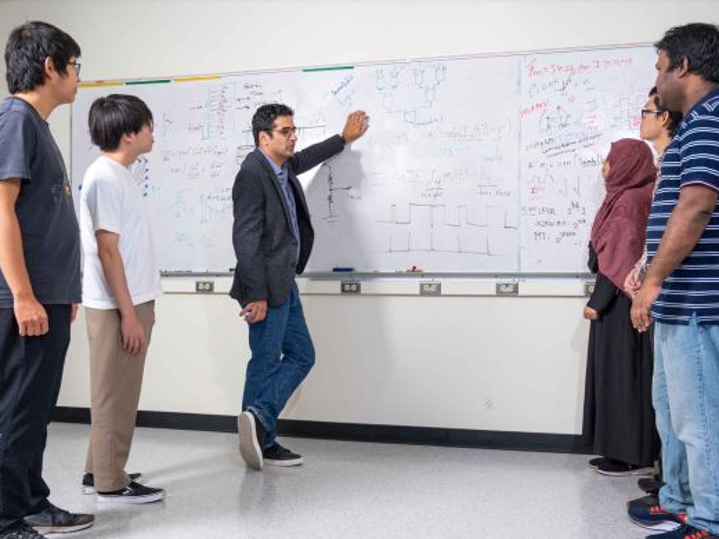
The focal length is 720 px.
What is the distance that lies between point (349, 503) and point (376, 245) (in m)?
1.33

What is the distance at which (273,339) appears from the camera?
299 centimetres

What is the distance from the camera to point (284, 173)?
124 inches

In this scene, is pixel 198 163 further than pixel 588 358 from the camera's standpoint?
Yes

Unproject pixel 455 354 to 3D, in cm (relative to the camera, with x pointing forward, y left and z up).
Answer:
(342, -46, -40)

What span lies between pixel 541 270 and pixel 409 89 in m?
1.06

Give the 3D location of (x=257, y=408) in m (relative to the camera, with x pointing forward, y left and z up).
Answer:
(2.95, 0.41, -0.57)

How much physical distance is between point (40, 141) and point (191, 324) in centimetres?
186

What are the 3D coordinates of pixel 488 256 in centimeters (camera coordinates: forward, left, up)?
(336, -60, 6)

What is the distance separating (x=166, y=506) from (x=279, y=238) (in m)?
1.12

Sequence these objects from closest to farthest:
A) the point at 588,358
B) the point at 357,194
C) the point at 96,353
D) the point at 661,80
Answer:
the point at 661,80 < the point at 96,353 < the point at 588,358 < the point at 357,194

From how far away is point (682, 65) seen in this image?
1.95m

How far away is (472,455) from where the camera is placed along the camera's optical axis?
326 centimetres

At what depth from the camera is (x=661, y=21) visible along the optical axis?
3162 millimetres

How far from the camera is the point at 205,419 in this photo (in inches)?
148

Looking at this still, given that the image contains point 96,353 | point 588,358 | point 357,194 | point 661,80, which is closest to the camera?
point 661,80

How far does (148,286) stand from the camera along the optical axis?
2540 millimetres

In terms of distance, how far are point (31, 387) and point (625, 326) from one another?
6.88 feet

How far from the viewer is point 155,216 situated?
382cm

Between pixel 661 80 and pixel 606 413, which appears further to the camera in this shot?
pixel 606 413

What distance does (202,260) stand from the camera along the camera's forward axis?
12.3 ft

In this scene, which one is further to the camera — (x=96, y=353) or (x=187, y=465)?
(x=187, y=465)

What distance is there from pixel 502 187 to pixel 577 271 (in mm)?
515
